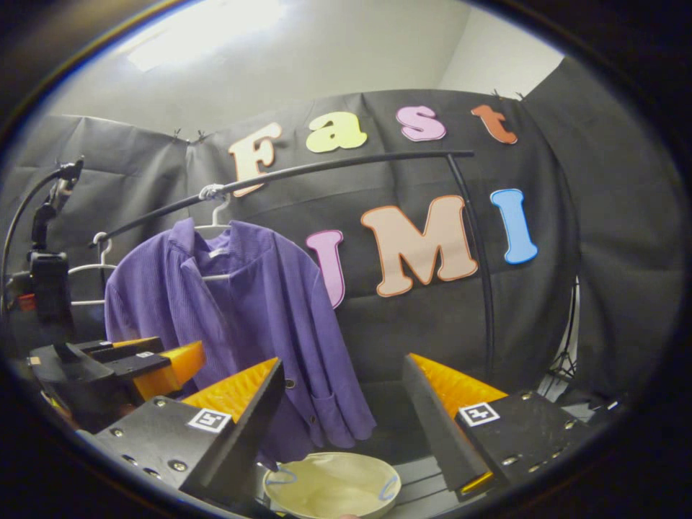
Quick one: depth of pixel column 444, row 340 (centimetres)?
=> 66.7 centimetres
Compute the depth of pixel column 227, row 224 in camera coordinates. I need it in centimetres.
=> 81.6 centimetres
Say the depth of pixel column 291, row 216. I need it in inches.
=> 30.4 inches
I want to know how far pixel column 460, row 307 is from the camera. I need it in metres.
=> 0.667 metres
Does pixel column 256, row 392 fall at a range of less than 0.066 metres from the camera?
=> no
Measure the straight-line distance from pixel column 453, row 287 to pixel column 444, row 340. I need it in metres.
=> 0.201 metres
